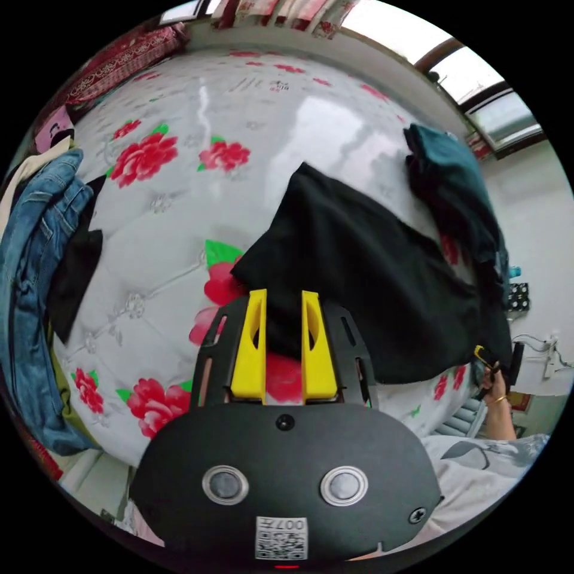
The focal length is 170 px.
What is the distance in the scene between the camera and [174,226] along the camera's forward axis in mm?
171

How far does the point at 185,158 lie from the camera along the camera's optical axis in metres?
0.180

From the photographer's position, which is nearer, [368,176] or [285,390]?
[285,390]

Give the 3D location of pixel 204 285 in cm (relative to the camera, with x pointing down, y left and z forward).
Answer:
(-0.8, 9.6, 17.5)

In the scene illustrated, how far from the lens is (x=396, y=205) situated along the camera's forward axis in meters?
0.280

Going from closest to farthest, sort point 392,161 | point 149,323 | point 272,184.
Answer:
point 149,323 < point 272,184 < point 392,161

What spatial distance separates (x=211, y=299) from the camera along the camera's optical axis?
0.175m

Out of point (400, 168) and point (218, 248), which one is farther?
point (400, 168)

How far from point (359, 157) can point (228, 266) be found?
0.349 meters

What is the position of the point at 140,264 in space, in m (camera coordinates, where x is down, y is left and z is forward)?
(-0.034, 0.181, 0.156)

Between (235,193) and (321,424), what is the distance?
0.805ft

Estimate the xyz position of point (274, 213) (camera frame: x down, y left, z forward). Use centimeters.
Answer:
(-10.4, 2.0, 20.8)

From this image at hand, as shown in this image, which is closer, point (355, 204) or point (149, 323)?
point (149, 323)

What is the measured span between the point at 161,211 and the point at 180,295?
11.8cm

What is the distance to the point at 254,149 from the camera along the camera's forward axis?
210 mm

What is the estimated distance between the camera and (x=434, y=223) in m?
0.323

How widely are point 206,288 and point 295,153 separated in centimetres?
25.9

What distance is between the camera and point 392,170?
301mm

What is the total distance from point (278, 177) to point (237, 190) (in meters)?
0.066

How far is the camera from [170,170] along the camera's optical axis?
17.3 cm

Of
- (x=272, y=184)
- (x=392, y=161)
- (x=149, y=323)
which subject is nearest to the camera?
(x=149, y=323)

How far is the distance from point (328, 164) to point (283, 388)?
357mm

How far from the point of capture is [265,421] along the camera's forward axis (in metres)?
0.045
